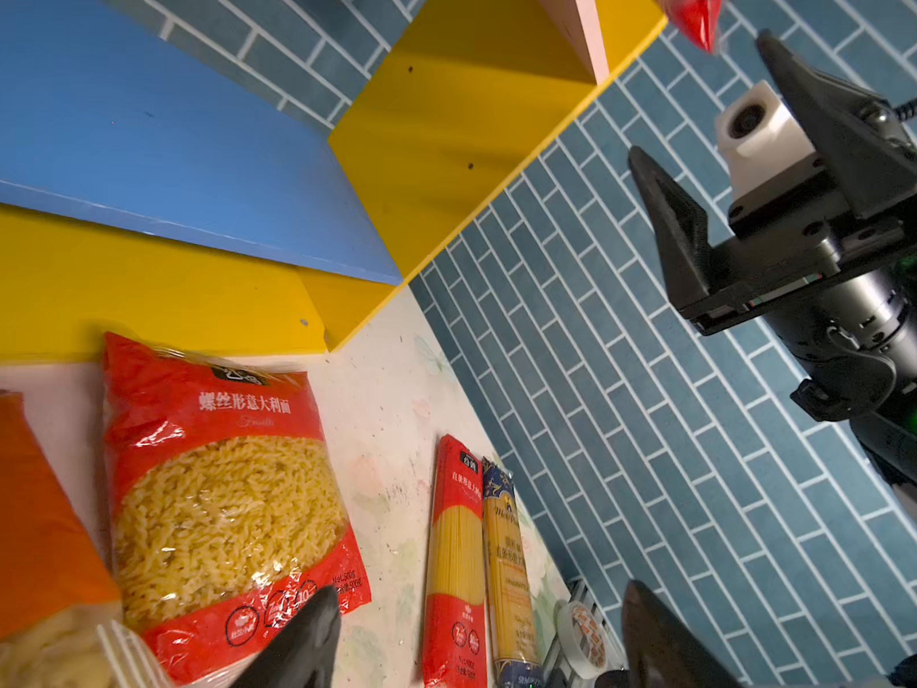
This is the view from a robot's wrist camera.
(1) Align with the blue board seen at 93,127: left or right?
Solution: Left.
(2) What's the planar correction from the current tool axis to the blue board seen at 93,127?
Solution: Left by 21.9 cm and up by 10.8 cm.
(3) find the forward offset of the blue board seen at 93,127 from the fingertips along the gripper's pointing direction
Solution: About 20.3 cm.
